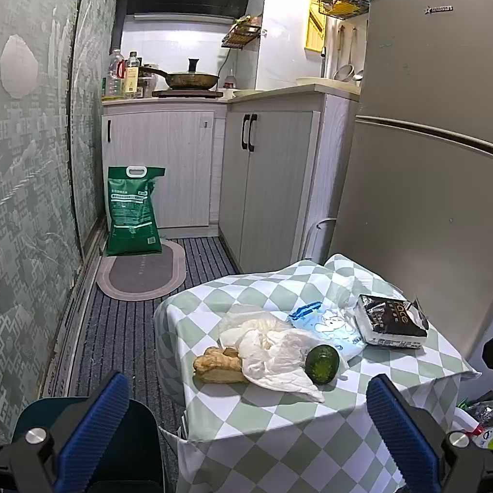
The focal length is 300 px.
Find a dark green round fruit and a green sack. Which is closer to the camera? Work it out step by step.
Dark green round fruit: at (321, 365), depth ≈ 22.9 cm
Green sack: at (132, 212), depth ≈ 125.6 cm
Depths: 22.9 < 125.6
Answer: dark green round fruit
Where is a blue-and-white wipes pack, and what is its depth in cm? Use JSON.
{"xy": [327, 324], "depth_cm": 29.4}
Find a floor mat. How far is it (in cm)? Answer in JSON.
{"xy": [141, 275], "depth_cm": 117.8}
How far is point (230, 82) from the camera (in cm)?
147.1
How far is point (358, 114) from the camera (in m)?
0.491
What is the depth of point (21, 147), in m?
0.428
